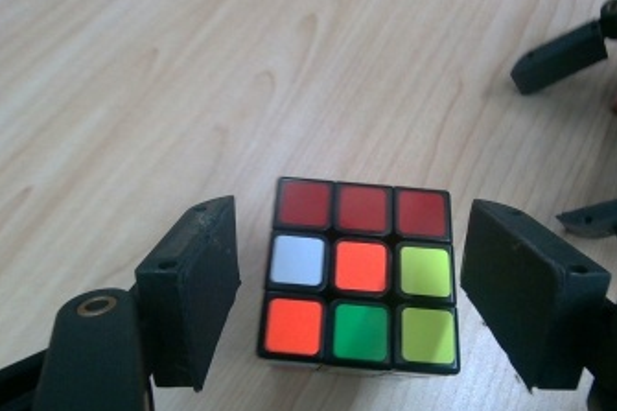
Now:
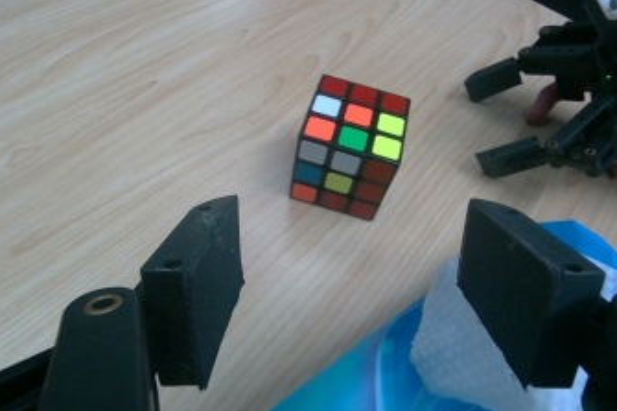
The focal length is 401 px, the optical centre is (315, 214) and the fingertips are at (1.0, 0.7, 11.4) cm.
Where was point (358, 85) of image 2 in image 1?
[348, 185]
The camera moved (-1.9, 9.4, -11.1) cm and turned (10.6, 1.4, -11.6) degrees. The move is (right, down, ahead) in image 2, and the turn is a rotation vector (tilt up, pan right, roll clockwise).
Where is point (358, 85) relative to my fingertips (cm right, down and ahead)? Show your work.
In image 1: (348, 185)
Lens distortion: small
Corrected for the turn = (348, 185) rotated by (-10.6, -1.4, 11.6) degrees = (336, 265)
Shift in y = 265 - 85 = 180 px
Pixels from centre = 265 - 214 = 51 px
Depth = (focal length × move down - pixels from centre × move ahead) / shift = (401 × 9.4 - 51 × (-11.1)) / 180 = (3769.4 - (-566.1)) / 180 = 4335.5 / 180 = 24.1 cm
Right of the camera = (x - centre x) × depth / focal length = (358 - 315) × 24.1 / 401 = 2.6 cm
Down from the camera = (y - centre y) × depth / focal length = (85 - 214) × 24.1 / 401 = -7.8 cm
From the fingertips = (right, down, depth) - fingertips = (2.6, -7.8, 24.1) - (1.0, 0.7, 11.4) = (1.6, -8.5, 12.7) cm
Is that point where the fingertips would close? no
